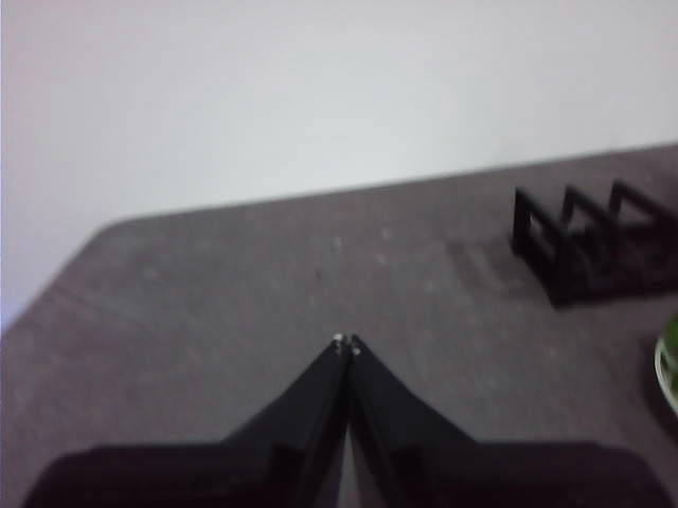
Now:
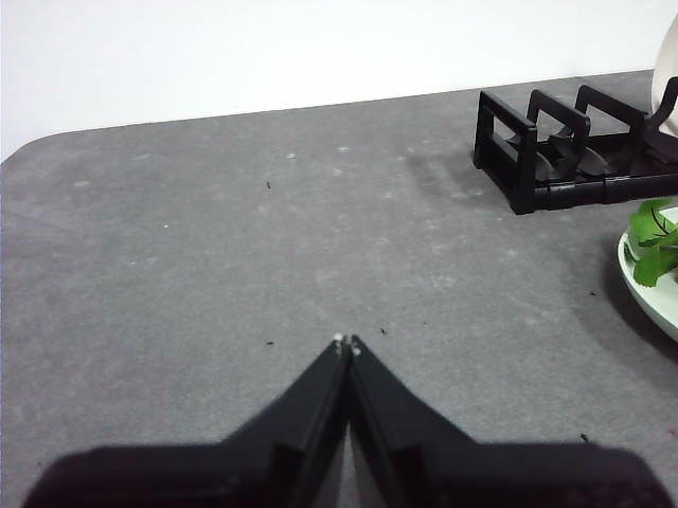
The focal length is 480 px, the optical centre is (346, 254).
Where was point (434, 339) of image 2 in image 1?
hidden
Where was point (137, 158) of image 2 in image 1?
[199, 245]
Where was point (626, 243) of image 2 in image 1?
[662, 351]
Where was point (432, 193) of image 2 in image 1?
[472, 283]
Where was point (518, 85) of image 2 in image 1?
[555, 164]
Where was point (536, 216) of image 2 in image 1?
[575, 311]
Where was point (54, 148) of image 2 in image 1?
[125, 235]
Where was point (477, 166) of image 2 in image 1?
[516, 255]
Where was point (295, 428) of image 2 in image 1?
on the gripper
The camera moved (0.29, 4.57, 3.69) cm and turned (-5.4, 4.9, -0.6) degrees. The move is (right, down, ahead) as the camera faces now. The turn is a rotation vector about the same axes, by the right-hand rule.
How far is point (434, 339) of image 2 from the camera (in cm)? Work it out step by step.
Match in image 1: hidden, so can't triangulate
Estimated depth ≈ 30.8 cm
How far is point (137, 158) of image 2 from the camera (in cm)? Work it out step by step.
Match in image 1: (199, 245)
Lens distortion: small
With the camera's turn undone = (199, 245) rotated by (5.4, -4.9, 0.6) degrees = (152, 197)
Shift in y = 197 - 158 = 39 px
Pixels from centre = 197 - 254 = -57 px
Depth = (focal length · move down - pixels from centre · move ahead) / shift = (480 · 4.57 - (-57) · 3.69) / 39 = (2193.6 - (-210.33)) / 39 = 2403.93 / 39 = 61.6 cm
